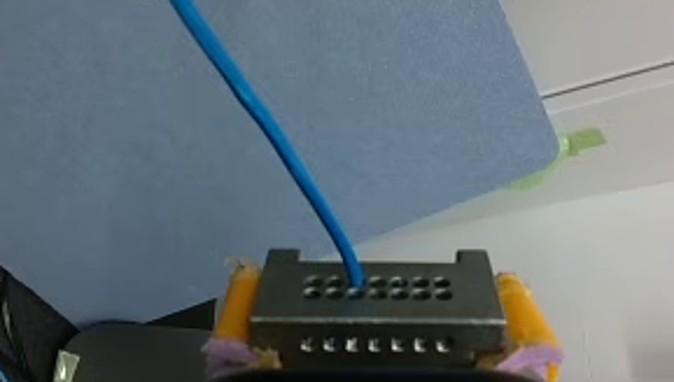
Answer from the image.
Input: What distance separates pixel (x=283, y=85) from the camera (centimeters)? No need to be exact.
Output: 70 cm.
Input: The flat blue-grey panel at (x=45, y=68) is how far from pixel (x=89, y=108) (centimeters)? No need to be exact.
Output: approx 5 cm
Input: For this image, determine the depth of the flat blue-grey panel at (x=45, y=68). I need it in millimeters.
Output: The camera is 696 mm from the flat blue-grey panel at (x=45, y=68).
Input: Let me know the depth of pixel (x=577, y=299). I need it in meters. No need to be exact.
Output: Somewhere near 0.85 m.
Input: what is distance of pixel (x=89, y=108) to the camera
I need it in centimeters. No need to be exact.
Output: About 72 cm from the camera.
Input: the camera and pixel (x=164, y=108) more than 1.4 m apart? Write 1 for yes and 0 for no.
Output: 0
